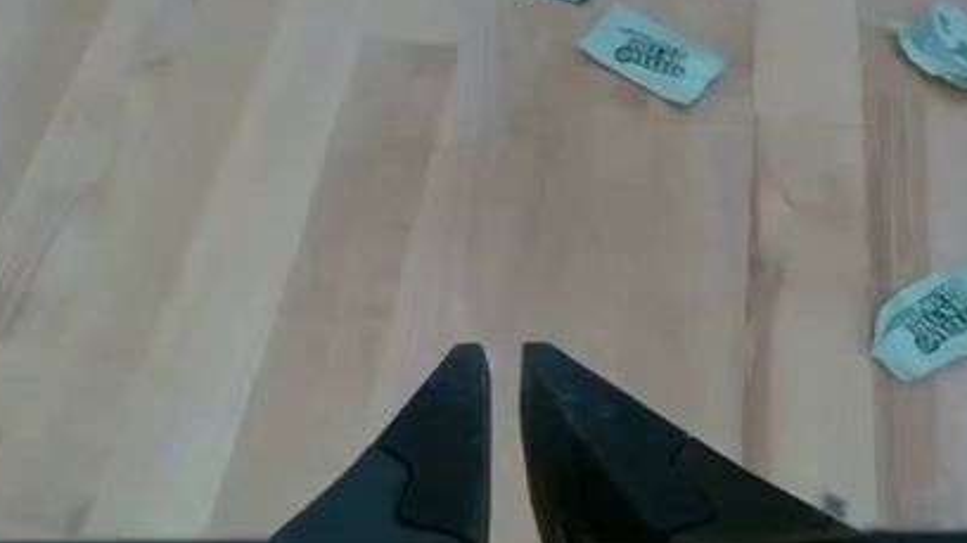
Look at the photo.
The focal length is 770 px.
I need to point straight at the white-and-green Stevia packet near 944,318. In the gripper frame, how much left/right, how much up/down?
right: 7.5 inches / down: 3.0 inches
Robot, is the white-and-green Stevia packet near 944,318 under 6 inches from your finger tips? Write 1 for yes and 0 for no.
0
